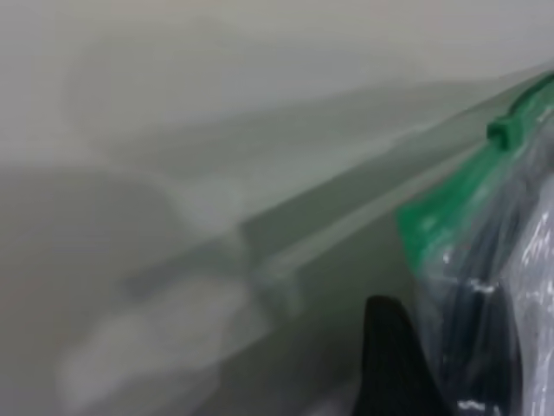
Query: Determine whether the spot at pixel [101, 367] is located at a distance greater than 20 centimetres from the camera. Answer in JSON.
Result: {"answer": false}
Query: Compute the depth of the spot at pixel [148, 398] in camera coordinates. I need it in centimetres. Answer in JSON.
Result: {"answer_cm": 11.6}
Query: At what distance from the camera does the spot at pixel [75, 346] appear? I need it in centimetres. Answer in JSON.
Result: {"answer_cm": 10.8}
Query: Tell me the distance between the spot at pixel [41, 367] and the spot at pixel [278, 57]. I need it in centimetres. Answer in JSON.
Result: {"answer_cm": 9.8}
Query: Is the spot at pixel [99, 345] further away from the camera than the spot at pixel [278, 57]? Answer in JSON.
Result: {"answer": false}
